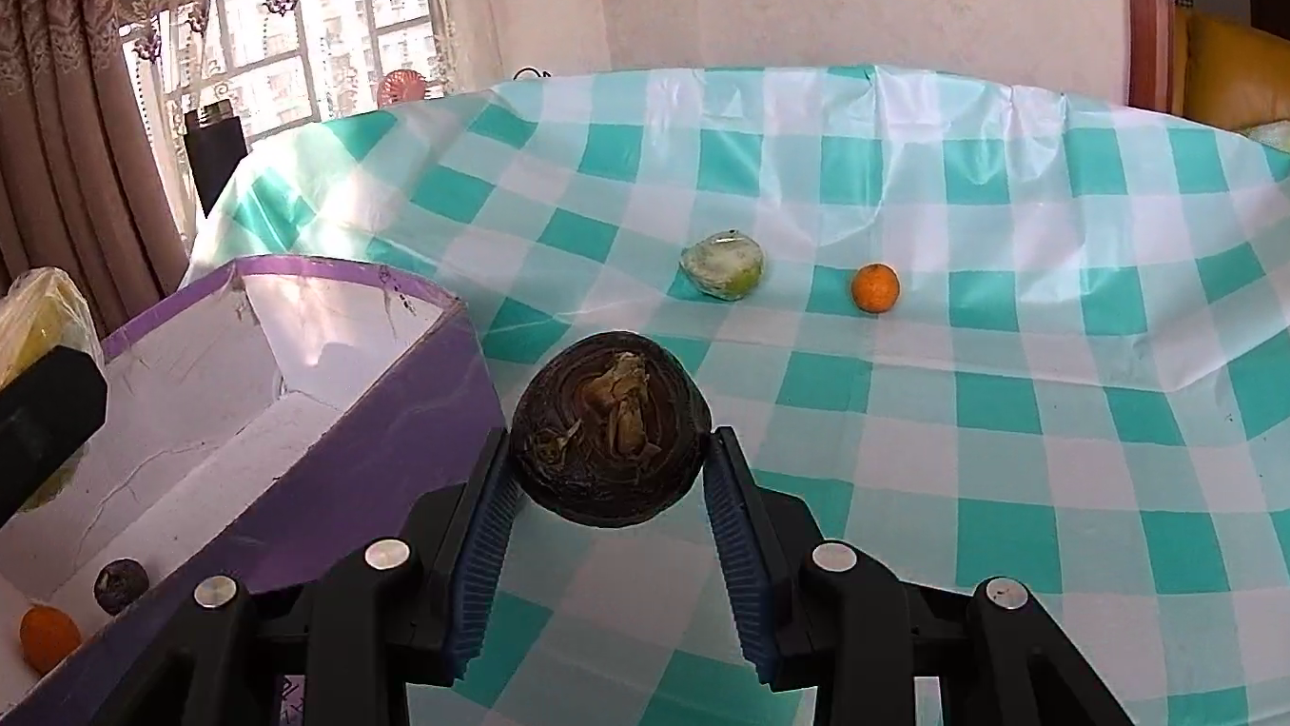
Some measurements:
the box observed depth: 40.1 cm.
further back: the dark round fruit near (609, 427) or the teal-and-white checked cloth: The teal-and-white checked cloth.
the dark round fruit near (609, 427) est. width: 4.0 cm.
